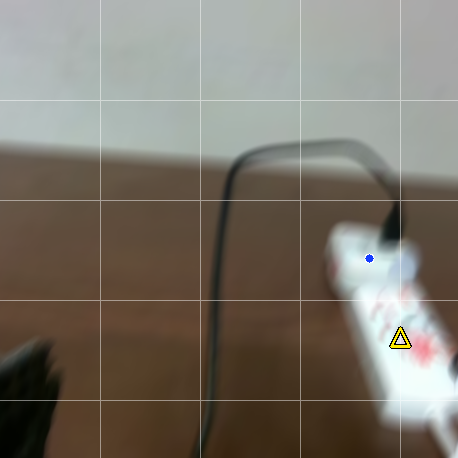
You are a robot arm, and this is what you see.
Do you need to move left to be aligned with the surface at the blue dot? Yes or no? No
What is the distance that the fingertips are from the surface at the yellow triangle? 24.4 centimetres
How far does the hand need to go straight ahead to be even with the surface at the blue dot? 22.2 centimetres
